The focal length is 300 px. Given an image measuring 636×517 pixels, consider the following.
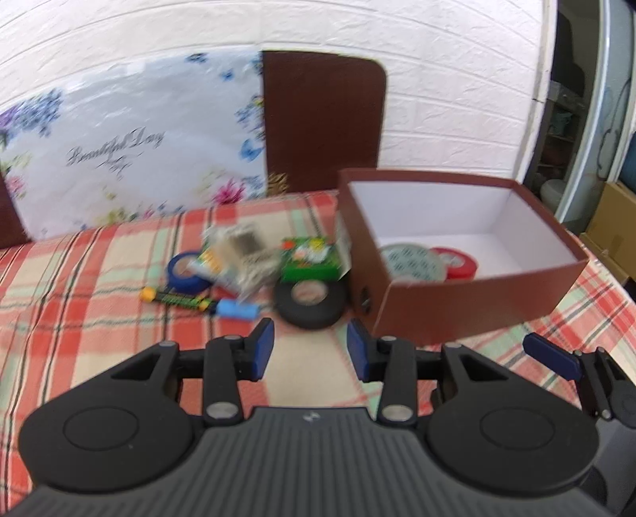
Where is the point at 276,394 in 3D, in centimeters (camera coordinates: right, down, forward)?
(-2.7, 11.6, 22.8)

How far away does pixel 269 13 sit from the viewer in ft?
1.057

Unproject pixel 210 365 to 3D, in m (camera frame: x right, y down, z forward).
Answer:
(-0.028, 0.031, 0.078)

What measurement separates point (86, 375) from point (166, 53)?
0.417m

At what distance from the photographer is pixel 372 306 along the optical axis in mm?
236

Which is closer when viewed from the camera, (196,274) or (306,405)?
(306,405)

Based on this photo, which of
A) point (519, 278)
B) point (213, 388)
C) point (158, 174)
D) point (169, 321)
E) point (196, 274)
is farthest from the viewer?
point (158, 174)

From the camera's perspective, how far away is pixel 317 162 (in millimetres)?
475

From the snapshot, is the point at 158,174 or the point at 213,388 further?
the point at 158,174

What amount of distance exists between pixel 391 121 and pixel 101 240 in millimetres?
526

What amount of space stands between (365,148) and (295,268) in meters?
0.288

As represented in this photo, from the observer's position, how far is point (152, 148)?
1.232 feet

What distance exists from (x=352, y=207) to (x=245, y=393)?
0.195 metres

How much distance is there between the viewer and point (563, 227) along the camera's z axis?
273 millimetres

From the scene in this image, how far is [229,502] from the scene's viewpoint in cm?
3.4

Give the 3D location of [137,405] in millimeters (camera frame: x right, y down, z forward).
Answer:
(-40, 34, 54)

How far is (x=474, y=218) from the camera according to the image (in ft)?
1.291

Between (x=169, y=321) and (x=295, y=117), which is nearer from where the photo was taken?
(x=169, y=321)

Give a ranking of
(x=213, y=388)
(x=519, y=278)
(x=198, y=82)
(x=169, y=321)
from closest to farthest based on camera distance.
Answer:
1. (x=213, y=388)
2. (x=519, y=278)
3. (x=169, y=321)
4. (x=198, y=82)

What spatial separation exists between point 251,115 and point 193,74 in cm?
10.8

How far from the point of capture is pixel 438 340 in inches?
10.48

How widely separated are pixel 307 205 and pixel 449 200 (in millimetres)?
211

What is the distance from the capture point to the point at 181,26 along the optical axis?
0.975 feet
